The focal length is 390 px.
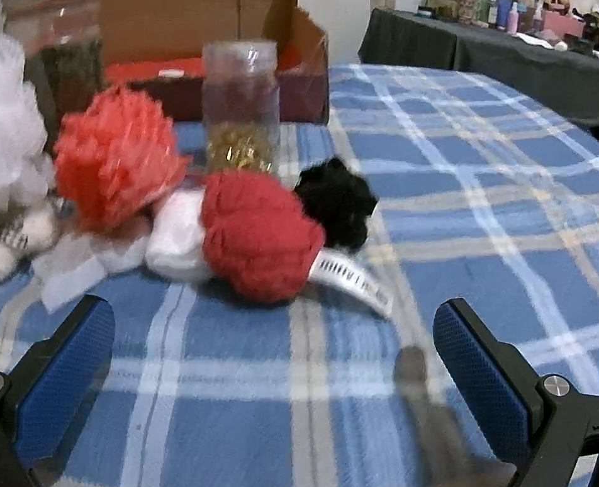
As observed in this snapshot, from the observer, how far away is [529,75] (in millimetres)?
752

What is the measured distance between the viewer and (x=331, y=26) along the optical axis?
4.147 feet

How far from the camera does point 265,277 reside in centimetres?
13.1

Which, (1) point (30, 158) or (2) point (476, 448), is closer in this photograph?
(2) point (476, 448)

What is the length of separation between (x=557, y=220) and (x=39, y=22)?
29.3 centimetres

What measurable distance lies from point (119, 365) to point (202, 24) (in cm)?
47.8

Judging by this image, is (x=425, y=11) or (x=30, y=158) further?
(x=425, y=11)

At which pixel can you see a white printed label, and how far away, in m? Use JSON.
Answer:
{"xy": [351, 280], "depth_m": 0.140}

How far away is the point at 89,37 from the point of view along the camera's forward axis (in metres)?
0.16

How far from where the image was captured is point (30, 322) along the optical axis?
12.1 cm

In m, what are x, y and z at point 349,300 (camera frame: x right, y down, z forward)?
(0.019, 0.022, 0.147)

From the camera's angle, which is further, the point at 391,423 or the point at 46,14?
the point at 46,14

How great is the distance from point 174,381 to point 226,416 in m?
0.02

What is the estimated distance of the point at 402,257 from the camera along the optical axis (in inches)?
6.68

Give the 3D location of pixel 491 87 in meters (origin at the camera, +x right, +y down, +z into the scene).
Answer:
(0.240, -0.181, 0.407)

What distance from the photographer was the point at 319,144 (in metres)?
0.26

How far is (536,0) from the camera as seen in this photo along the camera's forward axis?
3.597 ft

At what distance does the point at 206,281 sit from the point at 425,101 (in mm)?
310
